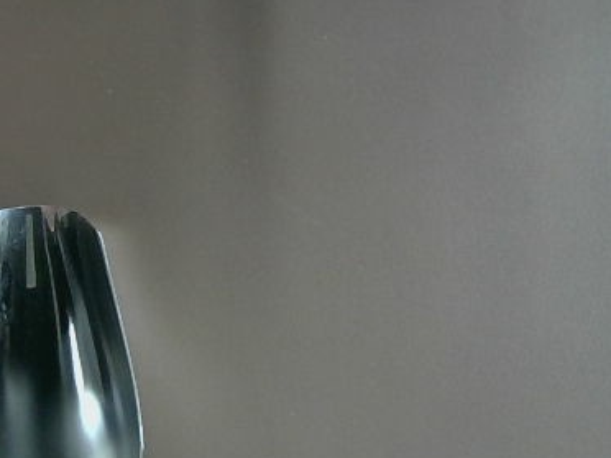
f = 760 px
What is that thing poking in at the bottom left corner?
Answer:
A dark, shiny, tapered piece, possibly a gripper finger
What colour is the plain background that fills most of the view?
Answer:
It is a brownish grey.
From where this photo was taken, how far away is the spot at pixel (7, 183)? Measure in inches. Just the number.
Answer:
12.5
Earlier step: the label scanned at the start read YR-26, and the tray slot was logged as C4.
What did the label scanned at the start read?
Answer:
YR-26
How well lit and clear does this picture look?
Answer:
It is rather dim and a bit soft, with little detail visible.
